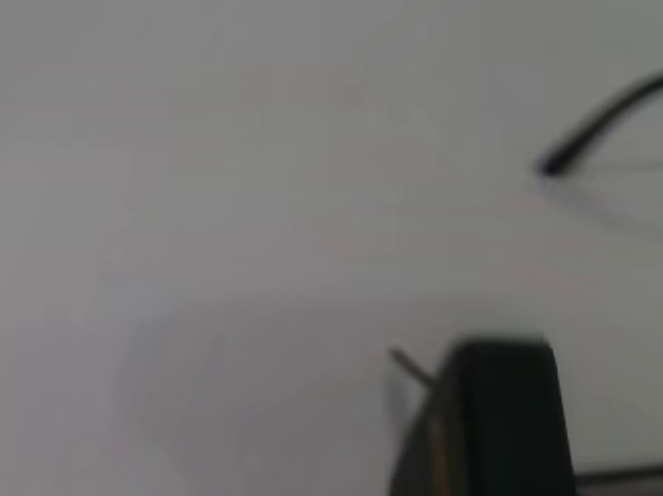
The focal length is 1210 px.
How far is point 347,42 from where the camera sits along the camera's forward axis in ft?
1.20

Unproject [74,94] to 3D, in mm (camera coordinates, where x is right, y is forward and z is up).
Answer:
(-81, 375, 48)

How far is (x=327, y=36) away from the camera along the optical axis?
36.7 centimetres

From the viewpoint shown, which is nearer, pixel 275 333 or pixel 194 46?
pixel 275 333

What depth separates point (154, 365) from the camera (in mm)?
315

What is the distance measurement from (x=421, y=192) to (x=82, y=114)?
112mm

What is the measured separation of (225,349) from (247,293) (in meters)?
0.02

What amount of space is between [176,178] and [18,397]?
0.252ft

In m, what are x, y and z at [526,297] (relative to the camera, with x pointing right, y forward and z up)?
(0.047, 0.306, -0.012)

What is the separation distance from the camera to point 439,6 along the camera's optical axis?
36.5 centimetres

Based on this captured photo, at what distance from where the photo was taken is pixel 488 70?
1.141 feet

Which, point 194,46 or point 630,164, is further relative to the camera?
point 194,46

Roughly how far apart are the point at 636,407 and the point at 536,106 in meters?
0.09

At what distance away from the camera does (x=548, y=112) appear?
33.6 centimetres

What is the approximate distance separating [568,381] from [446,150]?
0.248 feet

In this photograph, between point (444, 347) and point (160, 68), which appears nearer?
point (444, 347)

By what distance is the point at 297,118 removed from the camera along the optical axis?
352mm

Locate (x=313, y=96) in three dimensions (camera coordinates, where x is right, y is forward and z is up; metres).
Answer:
(-0.005, 0.355, 0.044)

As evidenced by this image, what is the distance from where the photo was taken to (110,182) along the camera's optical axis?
0.35 metres

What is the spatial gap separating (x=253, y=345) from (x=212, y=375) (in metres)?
0.01

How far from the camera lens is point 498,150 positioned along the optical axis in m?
0.33
